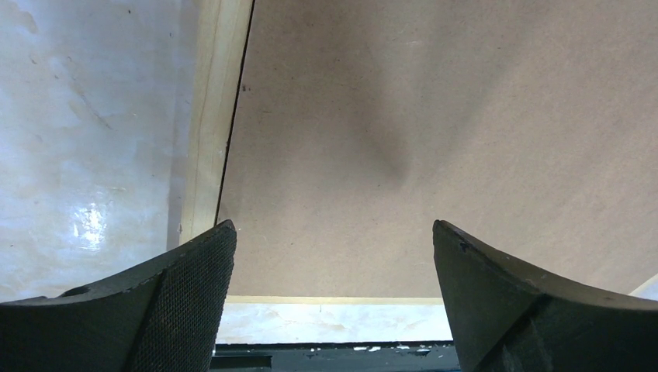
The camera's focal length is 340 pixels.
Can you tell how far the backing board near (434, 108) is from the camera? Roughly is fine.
Around 15 centimetres.
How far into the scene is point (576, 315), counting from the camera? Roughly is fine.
I'd say 6 centimetres.
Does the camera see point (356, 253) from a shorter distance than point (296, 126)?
No
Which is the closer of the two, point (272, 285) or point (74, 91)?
That's point (74, 91).
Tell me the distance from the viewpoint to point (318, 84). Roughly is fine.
I'd estimate 13 centimetres.
